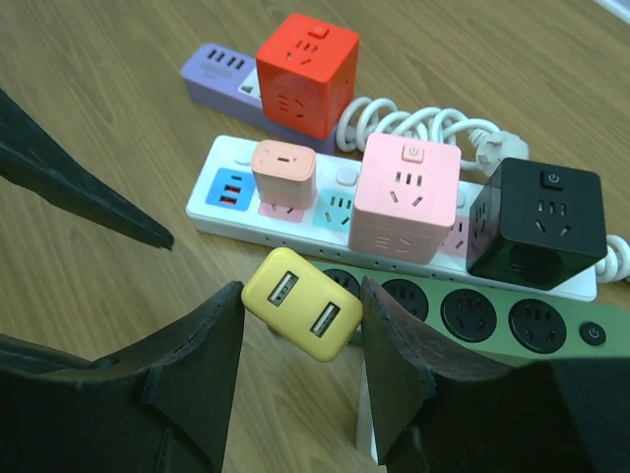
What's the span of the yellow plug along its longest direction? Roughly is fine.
39 millimeters, roughly.
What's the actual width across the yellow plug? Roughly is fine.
It's about 25 millimeters across.
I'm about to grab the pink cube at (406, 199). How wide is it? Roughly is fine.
I'd put it at 58 millimeters.
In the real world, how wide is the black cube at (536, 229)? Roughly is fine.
83 millimeters wide.
